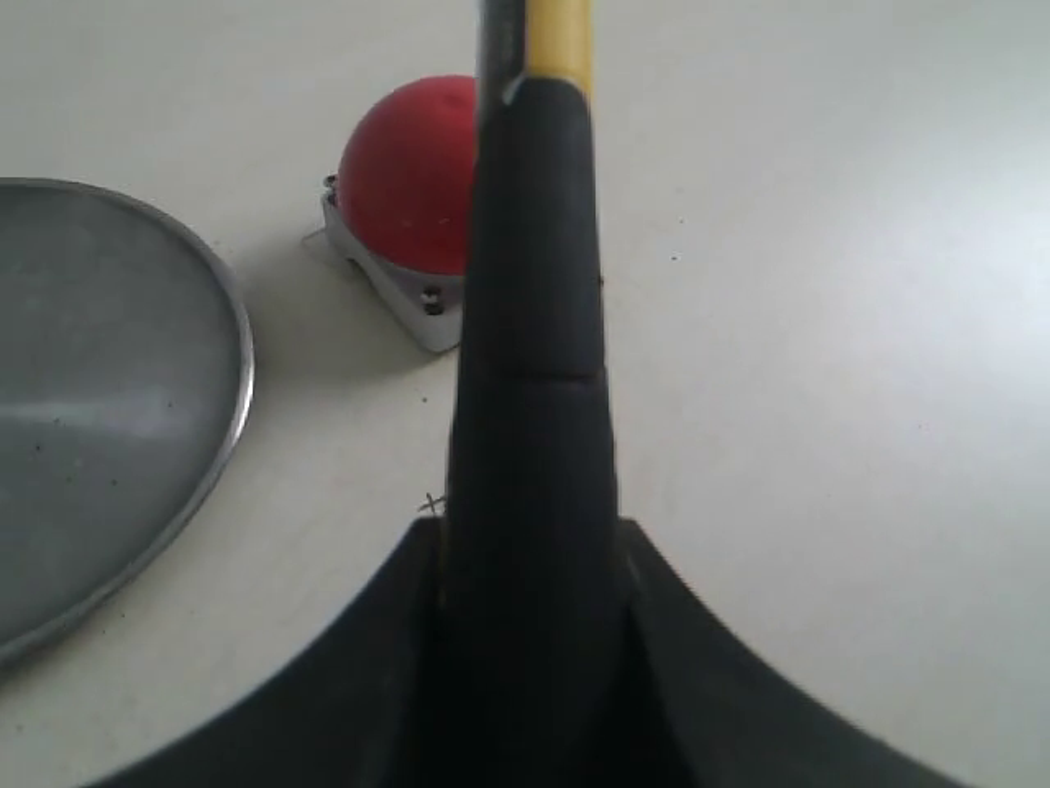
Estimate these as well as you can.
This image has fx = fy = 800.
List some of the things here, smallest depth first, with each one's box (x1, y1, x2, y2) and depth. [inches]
- red dome button: [336, 76, 476, 276], 11.6 in
- round gray metal plate: [0, 179, 253, 665], 12.1 in

